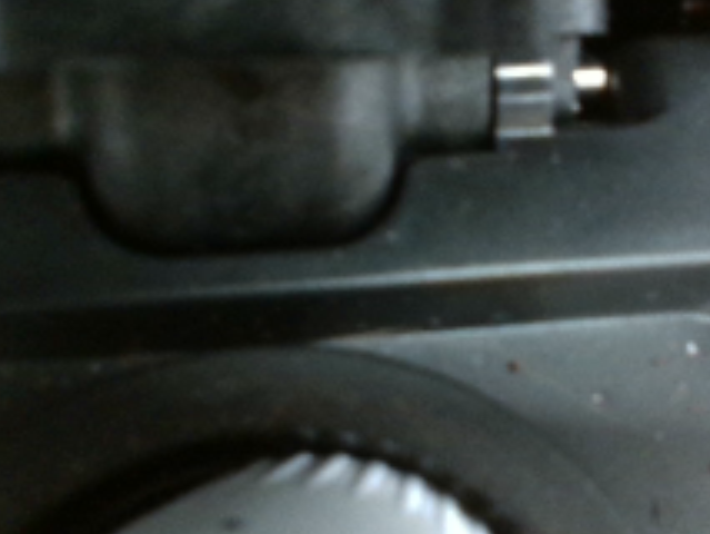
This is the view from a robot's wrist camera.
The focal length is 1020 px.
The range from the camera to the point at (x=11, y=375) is 3.2 inches.
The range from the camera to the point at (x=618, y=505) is 3.1 inches.
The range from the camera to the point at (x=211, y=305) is 3.0 inches.
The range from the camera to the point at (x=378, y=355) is 3.2 inches.
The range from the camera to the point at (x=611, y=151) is 3.1 inches.
